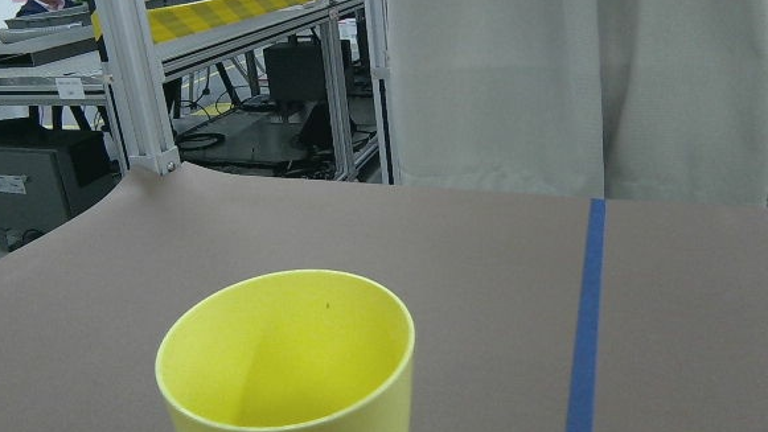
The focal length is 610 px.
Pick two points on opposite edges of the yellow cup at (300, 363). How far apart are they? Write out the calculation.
Actual size ≈ 7.6 cm
Endpoints: (156, 363), (411, 363)
Size in the image = 411 - 156 = 255 px
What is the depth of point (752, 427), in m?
0.250
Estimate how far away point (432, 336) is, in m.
0.333
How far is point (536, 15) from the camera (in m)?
0.947
